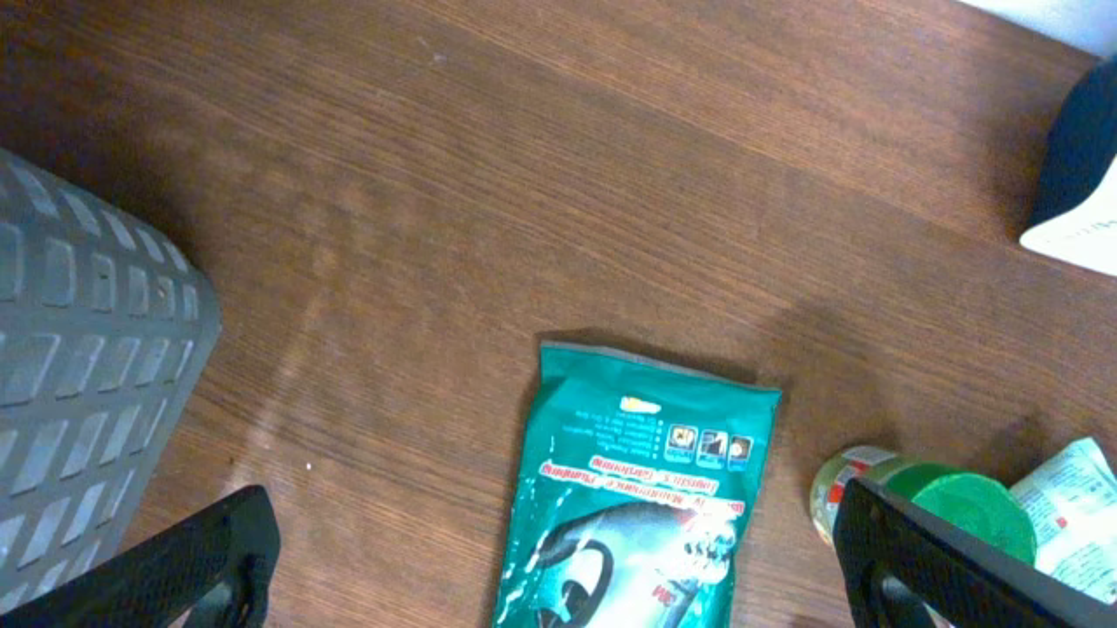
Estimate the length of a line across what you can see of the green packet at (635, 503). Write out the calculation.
True span: about 12.9 cm
Endpoints: (519, 481), (745, 525)
Span in the image = sqrt((745 - 519)^2 + (525 - 481)^2) = 230 px
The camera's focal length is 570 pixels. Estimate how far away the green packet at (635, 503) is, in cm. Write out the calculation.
Depth = focal length * true span / span in the image = 570 * 12.9 / 230 = 32.0 cm
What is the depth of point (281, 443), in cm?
32.7
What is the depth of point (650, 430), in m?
0.314
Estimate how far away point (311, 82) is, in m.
0.347
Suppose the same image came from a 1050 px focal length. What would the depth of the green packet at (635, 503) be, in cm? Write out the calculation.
Depth = focal length * true span / span in the image = 1050 * 12.9 / 230 = 58.9 cm
